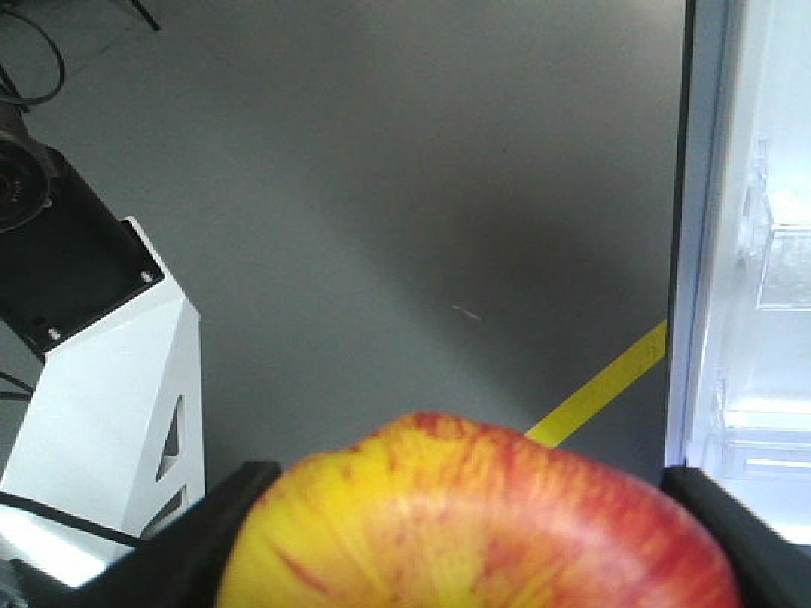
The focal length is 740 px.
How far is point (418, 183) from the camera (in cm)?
168.8
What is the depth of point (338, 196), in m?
1.698
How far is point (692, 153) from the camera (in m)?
0.494
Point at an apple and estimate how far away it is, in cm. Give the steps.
Location: (454, 565)
Opposite edges: (229, 563), (726, 563)
Apparent size = 726 − 229 = 497 px
Real size ≈ 5.9 cm
Depth = focal length × real size ÷ apparent size = 740 × 5.9 ÷ 497 = 8.8 cm
